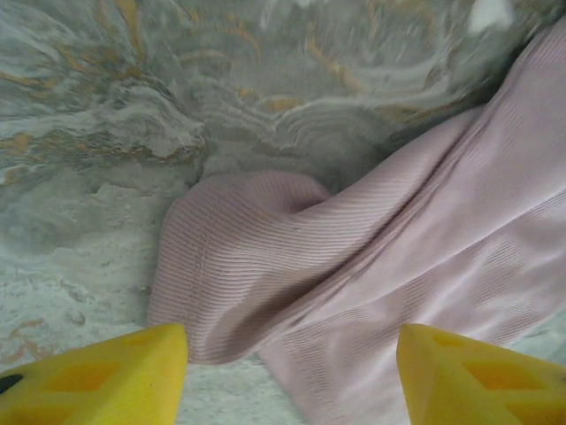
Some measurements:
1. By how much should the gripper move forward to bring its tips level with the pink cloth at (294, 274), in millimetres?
About 31 mm.
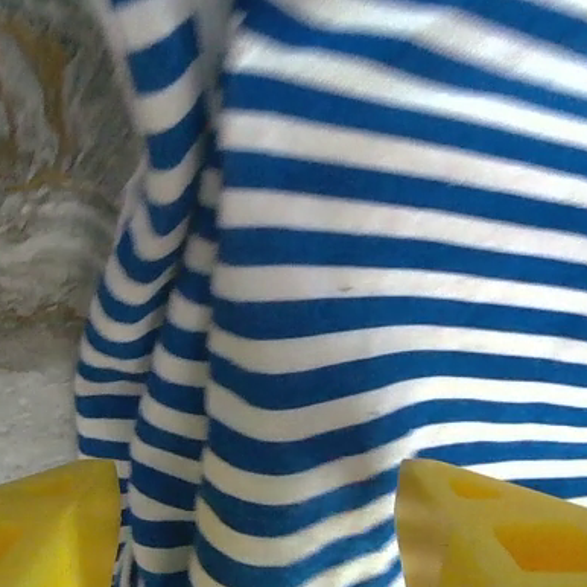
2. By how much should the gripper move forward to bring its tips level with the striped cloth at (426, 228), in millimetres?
About 15 mm.
